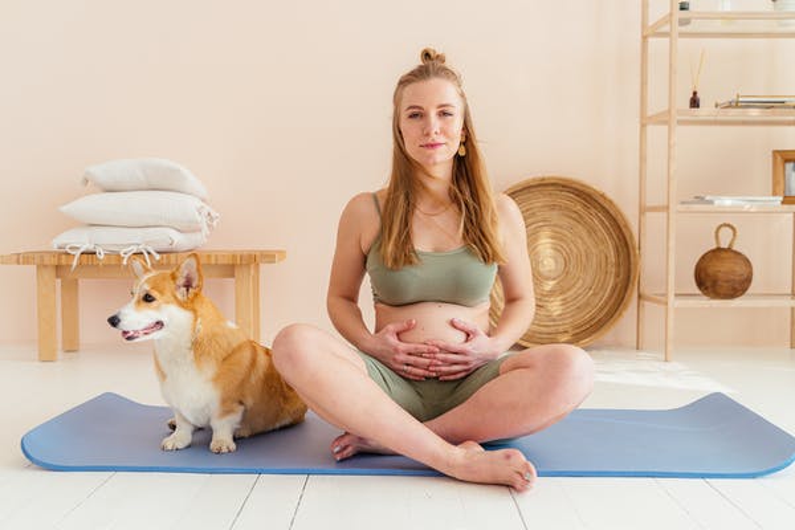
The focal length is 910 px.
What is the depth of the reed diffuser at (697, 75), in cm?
337.9
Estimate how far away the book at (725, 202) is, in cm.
307.3
